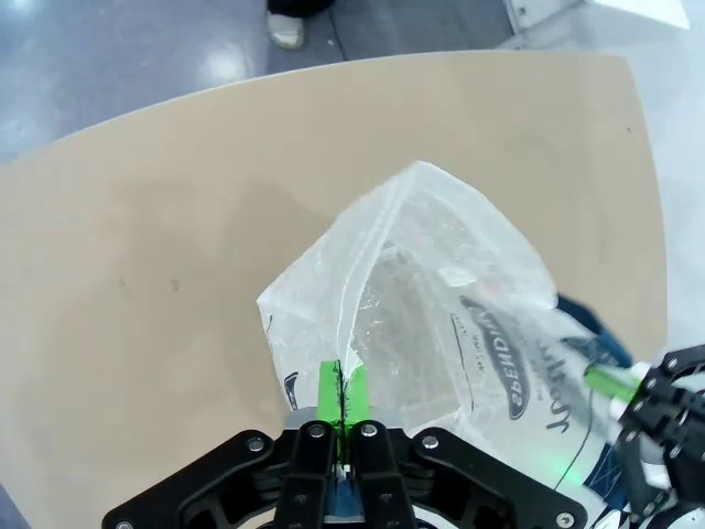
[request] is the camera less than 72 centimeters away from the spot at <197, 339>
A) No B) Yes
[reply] B)
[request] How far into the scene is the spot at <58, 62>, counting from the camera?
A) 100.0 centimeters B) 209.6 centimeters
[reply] A)
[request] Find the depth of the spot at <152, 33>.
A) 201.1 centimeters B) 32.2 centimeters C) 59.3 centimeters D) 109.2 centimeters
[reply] D)
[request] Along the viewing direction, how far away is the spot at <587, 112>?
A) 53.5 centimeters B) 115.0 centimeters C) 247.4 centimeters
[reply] A)
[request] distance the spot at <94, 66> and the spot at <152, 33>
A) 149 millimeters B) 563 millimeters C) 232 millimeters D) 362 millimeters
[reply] C)
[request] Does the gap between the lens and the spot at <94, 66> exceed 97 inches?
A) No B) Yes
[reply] A)
